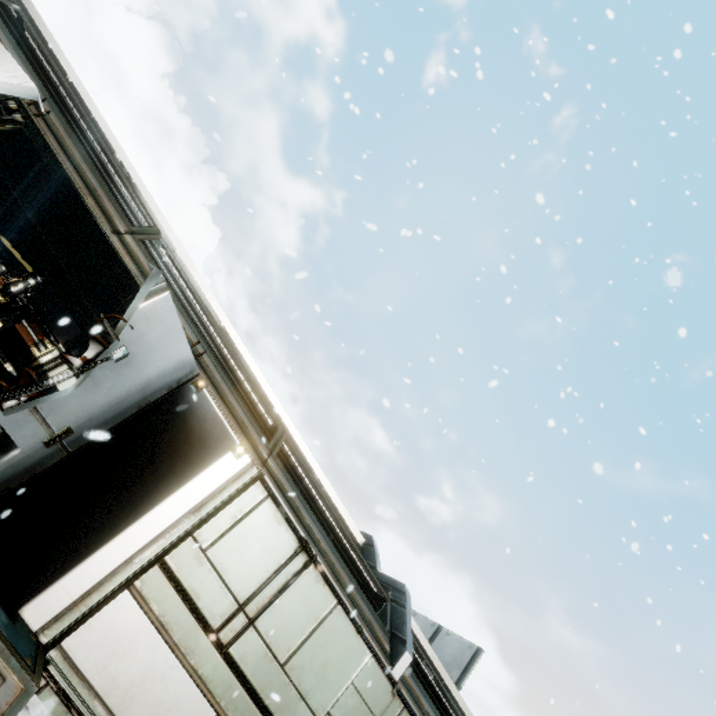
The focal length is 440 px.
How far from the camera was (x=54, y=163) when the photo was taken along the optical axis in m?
9.39

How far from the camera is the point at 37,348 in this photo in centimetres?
1141

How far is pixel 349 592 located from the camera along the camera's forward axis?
6.68 metres

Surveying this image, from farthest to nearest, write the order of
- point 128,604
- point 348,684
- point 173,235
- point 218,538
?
point 173,235, point 348,684, point 218,538, point 128,604

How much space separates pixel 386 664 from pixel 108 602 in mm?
4123

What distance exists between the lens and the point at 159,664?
4821 mm

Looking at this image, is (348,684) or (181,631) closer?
(181,631)

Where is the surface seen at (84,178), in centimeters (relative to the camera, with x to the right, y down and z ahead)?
(-349, -229, 533)

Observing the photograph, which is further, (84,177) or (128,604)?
(84,177)

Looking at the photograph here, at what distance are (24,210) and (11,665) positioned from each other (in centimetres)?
1075

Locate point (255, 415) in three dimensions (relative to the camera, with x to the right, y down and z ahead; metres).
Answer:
(-1.84, 0.99, 7.76)

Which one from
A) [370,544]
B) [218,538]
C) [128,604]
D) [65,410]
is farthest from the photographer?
[370,544]

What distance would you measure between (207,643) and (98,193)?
18.4 feet

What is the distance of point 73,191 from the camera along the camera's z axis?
31.2 feet

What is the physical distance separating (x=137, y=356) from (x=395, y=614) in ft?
19.6

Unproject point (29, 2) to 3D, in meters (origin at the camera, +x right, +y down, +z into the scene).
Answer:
(-6.05, -6.54, 7.48)

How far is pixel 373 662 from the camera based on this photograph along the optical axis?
6.21 meters

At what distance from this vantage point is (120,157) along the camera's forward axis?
8.06 meters

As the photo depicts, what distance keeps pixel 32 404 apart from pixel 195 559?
8.06 ft

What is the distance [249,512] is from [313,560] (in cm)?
114

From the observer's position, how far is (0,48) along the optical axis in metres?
4.24

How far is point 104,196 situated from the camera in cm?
554

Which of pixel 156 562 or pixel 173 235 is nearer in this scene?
pixel 156 562
